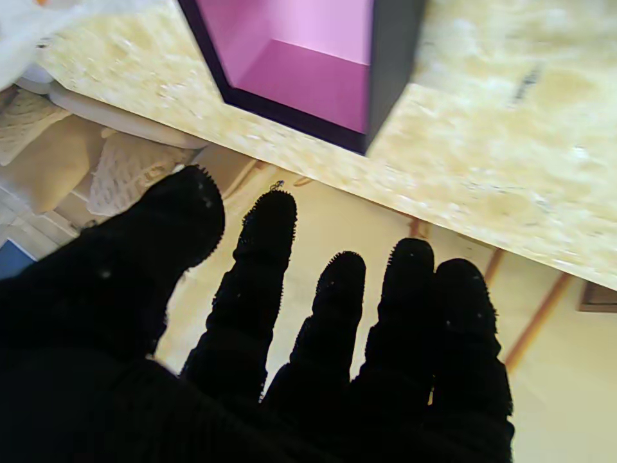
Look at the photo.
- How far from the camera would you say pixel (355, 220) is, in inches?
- 19.5 inches
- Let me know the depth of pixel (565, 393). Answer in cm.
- 35.8 centimetres
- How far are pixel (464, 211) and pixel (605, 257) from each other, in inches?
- 4.8 inches
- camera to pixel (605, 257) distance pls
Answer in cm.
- 34.2 centimetres
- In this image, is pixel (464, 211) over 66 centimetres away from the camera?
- No
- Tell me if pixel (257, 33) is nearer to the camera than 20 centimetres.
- No
